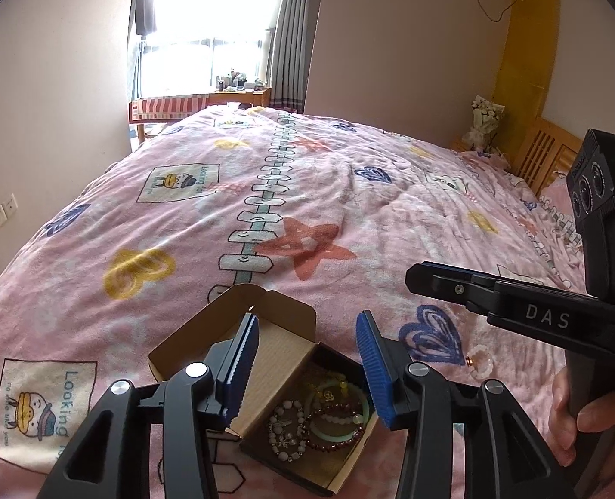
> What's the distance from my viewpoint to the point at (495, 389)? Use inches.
about 2.5 in
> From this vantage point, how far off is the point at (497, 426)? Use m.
about 0.049 m
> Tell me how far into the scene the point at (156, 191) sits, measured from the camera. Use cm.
about 52.3 cm
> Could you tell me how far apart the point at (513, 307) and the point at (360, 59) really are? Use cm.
about 200.6 cm
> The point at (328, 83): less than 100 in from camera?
yep
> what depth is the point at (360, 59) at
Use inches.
about 59.1 in
